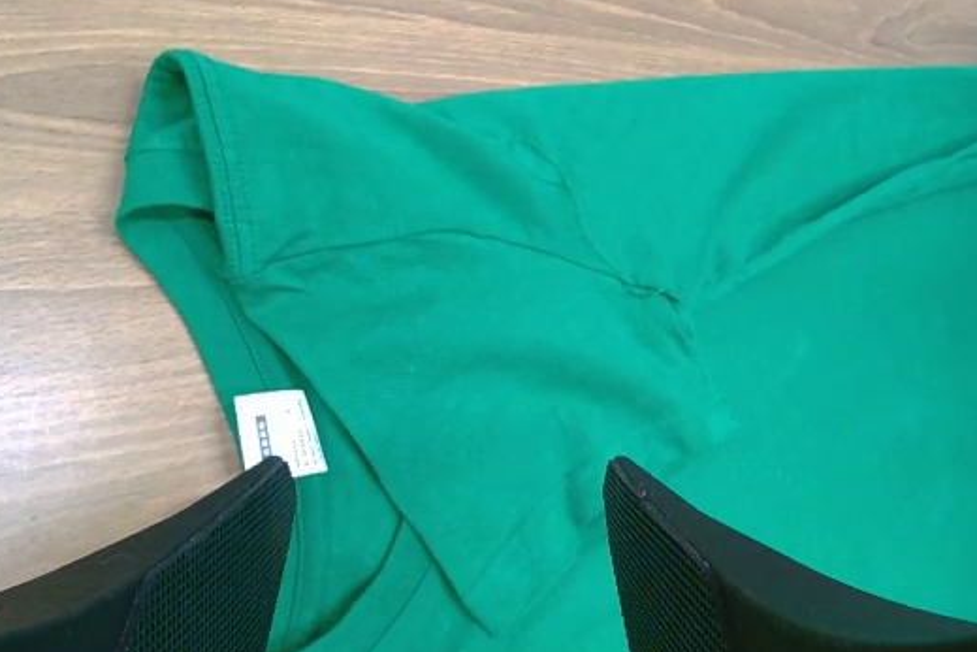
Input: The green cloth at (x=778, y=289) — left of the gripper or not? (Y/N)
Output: N.
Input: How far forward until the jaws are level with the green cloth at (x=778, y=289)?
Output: About 20.7 centimeters.
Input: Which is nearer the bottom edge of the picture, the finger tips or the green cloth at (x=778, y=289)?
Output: The finger tips.
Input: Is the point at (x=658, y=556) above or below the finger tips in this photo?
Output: Below.
